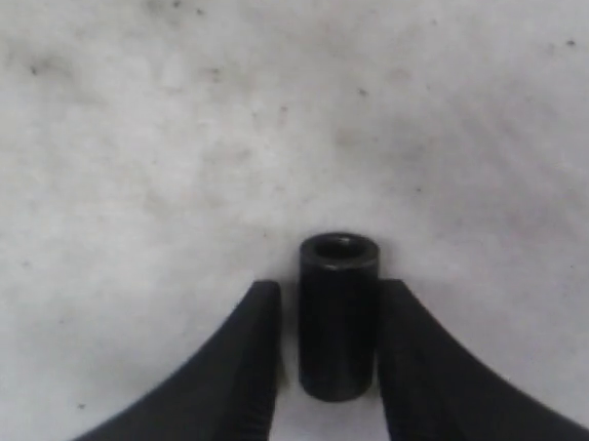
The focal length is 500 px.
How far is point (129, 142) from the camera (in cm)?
10.9
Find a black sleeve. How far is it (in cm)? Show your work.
Location: (339, 323)
Edge pixels: (334, 401), (341, 233)
Span in pixels = √((341 - 334)² + (401 - 233)²) = 168 px
Physical span ≈ 3.8 cm
Distance = focal length × physical span / span in pixels = 500 × 3.8 / 168 = 11.3 cm
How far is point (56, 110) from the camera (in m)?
0.106
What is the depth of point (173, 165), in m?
0.111
